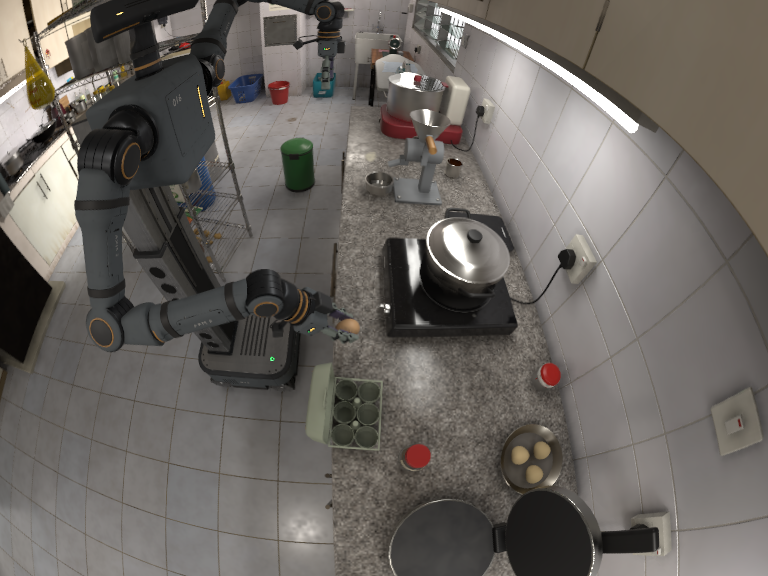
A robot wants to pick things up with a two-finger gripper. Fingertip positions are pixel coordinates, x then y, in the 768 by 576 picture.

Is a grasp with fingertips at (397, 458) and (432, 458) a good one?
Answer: Yes

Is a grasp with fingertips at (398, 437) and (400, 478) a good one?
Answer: No

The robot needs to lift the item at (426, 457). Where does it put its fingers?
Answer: [[409, 441], [420, 471]]

